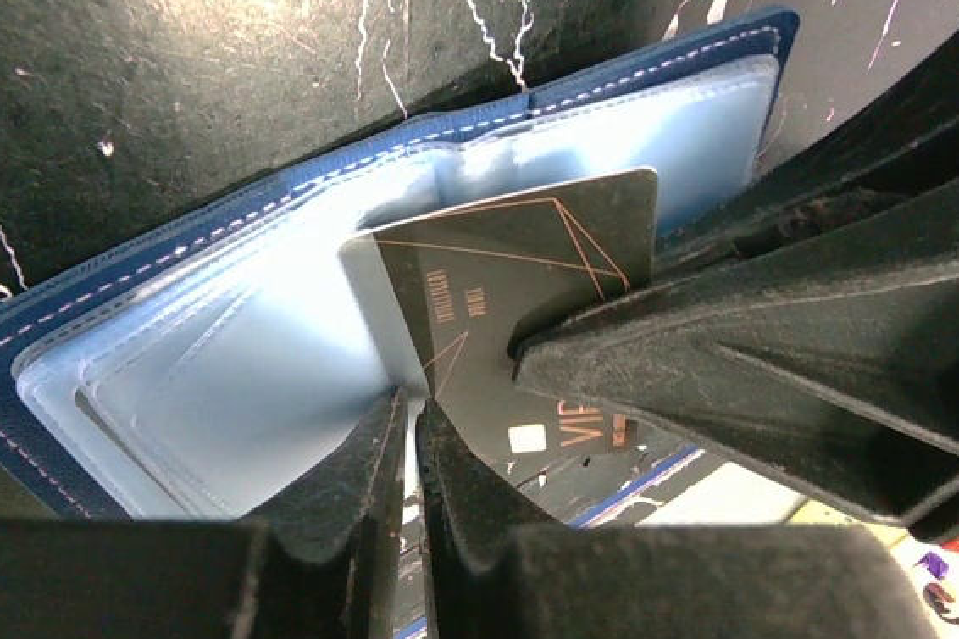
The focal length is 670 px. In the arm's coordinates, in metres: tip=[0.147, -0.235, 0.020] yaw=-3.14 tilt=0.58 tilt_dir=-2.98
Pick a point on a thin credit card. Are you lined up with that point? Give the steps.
Thin credit card: at (488, 272)
Spot straight below the gripper: (386, 382)
Gap right in the image ≈ 0.012 m
Gap up in the image ≈ 0.040 m
Image right, in the arm's axes = (cos(yaw), sin(yaw)) = (cos(-3.14), sin(-3.14)) = (-1.000, -0.002)
Image up, in the arm's axes = (-sin(yaw), cos(yaw)) = (0.002, -1.000)
Move = gap right × image right + gap up × image up = 0.012 × (-1.000, -0.002) + 0.040 × (0.002, -1.000) = (-0.012, -0.040) m
Goal = tip + move = (0.147, -0.235) + (-0.012, -0.040) = (0.135, -0.275) m
Length of the move = √((-0.012)² + (-0.040)²) = 0.042 m
Lined up (within 0.02 m)? 0.042 ≥ 0.02, so no
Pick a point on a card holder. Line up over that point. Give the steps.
Card holder: at (180, 394)
Spot straight below the gripper: (386, 382)
Gap right in the image ≈ -0.044 m
Gap up in the image ≈ 0.036 m
Image right, in the arm's axes = (cos(yaw), sin(yaw)) = (cos(-3.14), sin(-3.14)) = (-1.000, -0.002)
Image up, in the arm's axes = (-sin(yaw), cos(yaw)) = (0.002, -1.000)
Move = gap right × image right + gap up × image up = -0.044 × (-1.000, -0.002) + 0.036 × (0.002, -1.000) = (0.044, -0.036) m
Goal = tip + move = (0.147, -0.235) + (0.044, -0.036) = (0.191, -0.271) m
Length of the move = √(0.044² + (-0.036)²) = 0.057 m
Already lined up (within 0.02 m)? 0.057 ≥ 0.02, so no
